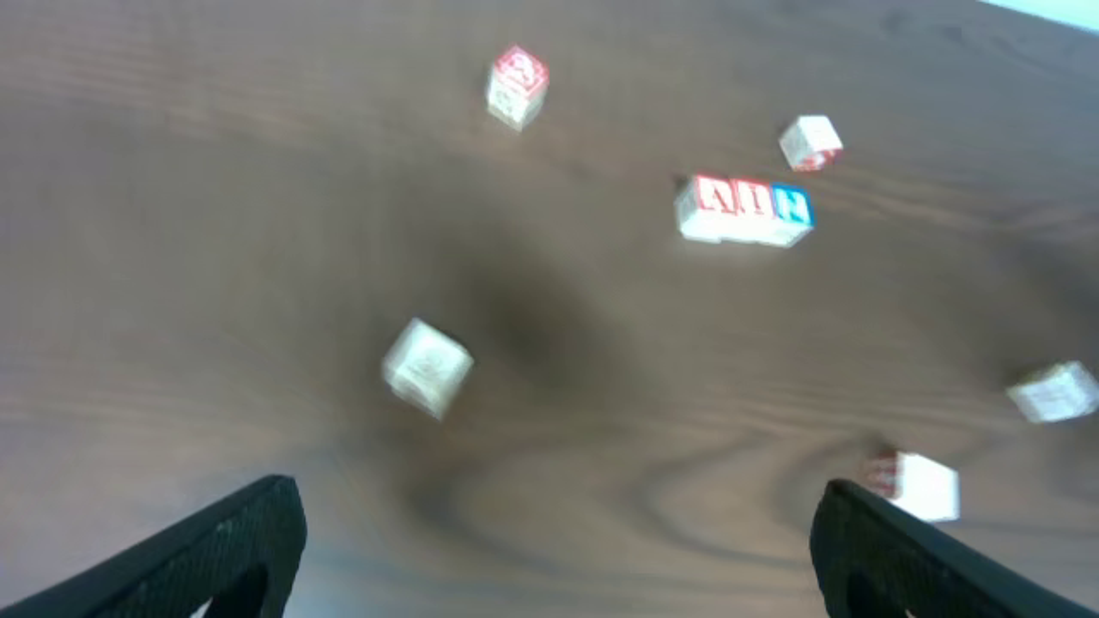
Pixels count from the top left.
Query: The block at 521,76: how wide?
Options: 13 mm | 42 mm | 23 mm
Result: 42 mm
